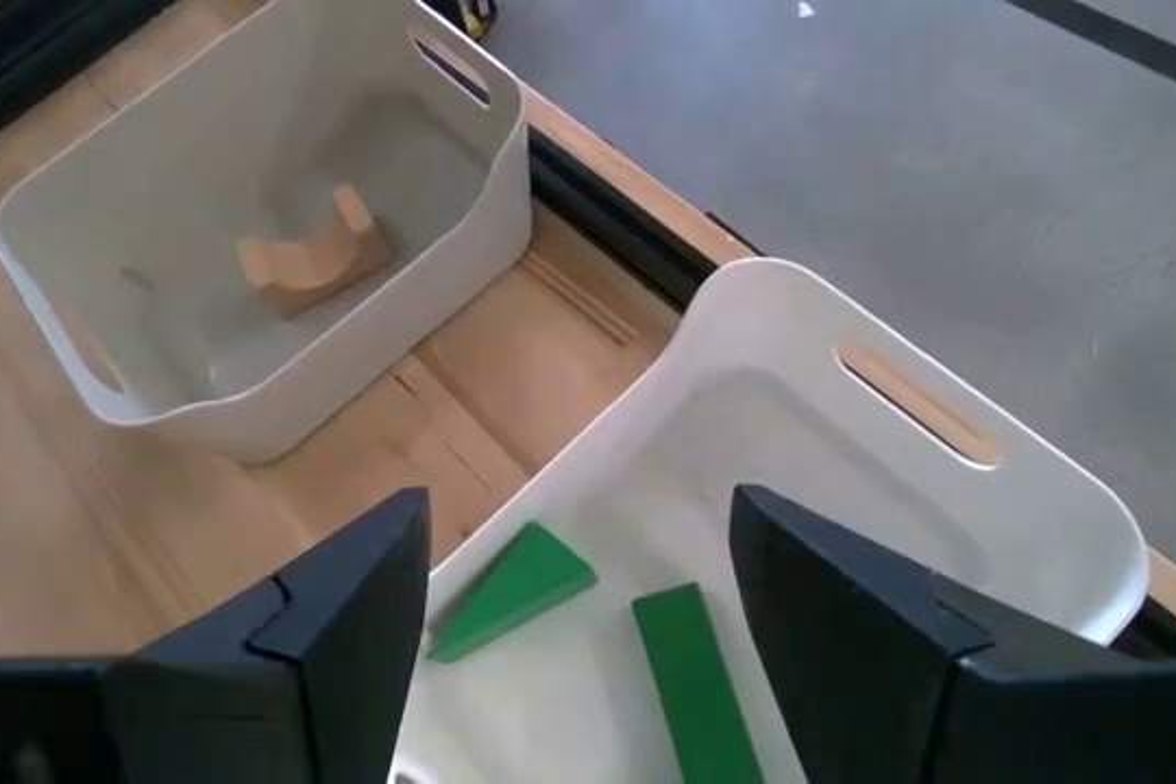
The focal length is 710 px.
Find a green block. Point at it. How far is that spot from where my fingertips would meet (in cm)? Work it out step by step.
Where the fingertips would meet: pixel (589, 515), depth ≈ 10.9 cm
Green block: pixel (708, 728), depth ≈ 23.4 cm
Forward = object depth - fingertip depth = 23.4 - 10.9 = 12.5 cm
Right of the fingertips ≈ 5.2 cm
Down from the fingertips ≈ 9.3 cm
Distance = √(forward² + right² + down²) = √(12.5² + 5.2² + 9.3²) = 16.4 cm
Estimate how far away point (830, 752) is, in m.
0.078
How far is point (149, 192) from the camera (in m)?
0.319
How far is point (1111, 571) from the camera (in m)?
0.181
